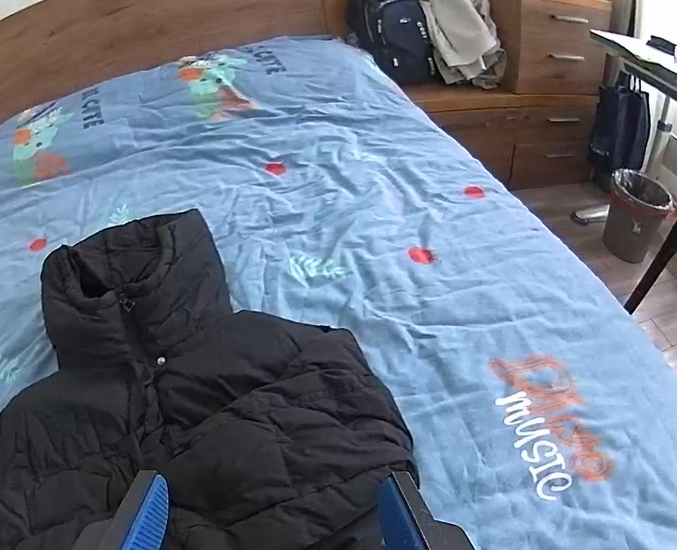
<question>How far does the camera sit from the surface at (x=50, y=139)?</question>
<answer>1.128 metres.</answer>
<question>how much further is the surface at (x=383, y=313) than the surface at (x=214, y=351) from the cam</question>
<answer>0.107 metres.</answer>
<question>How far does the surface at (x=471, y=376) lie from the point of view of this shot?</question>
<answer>0.565 metres.</answer>
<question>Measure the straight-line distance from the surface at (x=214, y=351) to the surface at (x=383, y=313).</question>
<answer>0.242 metres.</answer>
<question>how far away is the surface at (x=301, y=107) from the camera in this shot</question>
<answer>1.171 metres.</answer>
